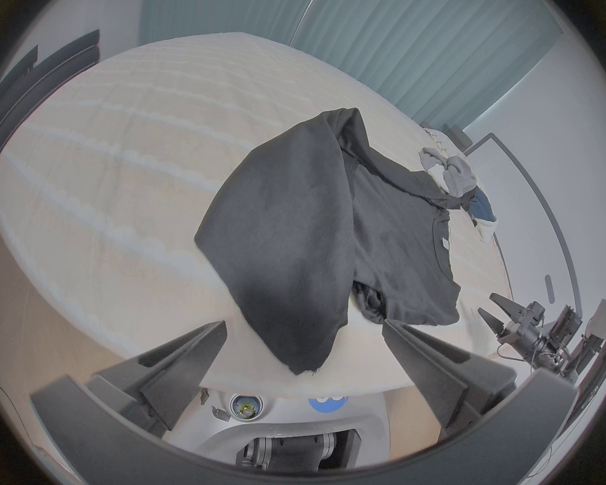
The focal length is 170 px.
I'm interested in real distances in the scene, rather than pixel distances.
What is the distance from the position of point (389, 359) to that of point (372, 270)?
0.10 metres

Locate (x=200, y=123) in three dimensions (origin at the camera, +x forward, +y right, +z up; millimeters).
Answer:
(168, -130, 151)

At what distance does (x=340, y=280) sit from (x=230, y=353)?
10.1cm

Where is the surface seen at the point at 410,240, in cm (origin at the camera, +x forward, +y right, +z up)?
(23.6, 16.5, 0.2)

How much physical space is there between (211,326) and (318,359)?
83 millimetres

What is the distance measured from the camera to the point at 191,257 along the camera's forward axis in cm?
11.4

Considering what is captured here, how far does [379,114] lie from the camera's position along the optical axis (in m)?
0.52

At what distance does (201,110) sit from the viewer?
0.582 feet

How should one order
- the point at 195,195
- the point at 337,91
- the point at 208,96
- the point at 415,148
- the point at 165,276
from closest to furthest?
1. the point at 165,276
2. the point at 195,195
3. the point at 208,96
4. the point at 337,91
5. the point at 415,148

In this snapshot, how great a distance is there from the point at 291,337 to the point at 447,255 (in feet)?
1.15

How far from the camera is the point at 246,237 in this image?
0.13 meters

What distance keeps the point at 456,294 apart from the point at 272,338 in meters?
0.34

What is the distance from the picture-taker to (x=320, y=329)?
125mm

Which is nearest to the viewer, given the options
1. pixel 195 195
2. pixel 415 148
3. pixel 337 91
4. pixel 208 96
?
pixel 195 195

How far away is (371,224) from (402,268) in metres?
0.07

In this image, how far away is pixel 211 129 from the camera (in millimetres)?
171

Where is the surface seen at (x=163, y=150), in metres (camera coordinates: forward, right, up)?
(0.135, -0.147, 0.097)

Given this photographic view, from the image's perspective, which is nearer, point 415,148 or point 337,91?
point 337,91

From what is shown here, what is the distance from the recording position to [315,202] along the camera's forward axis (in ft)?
0.53

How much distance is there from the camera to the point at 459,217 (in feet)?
1.50

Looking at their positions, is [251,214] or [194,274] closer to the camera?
[194,274]

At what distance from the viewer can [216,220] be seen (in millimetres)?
128

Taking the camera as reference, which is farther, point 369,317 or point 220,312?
point 369,317
